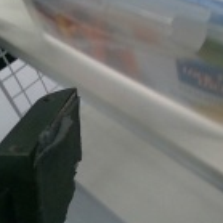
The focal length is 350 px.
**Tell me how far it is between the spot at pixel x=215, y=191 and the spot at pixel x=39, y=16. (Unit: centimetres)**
Straight line: 23 cm.

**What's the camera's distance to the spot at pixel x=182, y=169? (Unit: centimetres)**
The spot at pixel x=182, y=169 sits about 36 cm away.

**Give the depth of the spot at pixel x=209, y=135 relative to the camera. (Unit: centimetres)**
It's roughly 15 cm from the lens.

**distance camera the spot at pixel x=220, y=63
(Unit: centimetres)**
I'd say 13 cm.

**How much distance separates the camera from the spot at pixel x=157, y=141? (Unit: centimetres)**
17 cm.

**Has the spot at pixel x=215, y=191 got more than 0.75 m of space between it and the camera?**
no

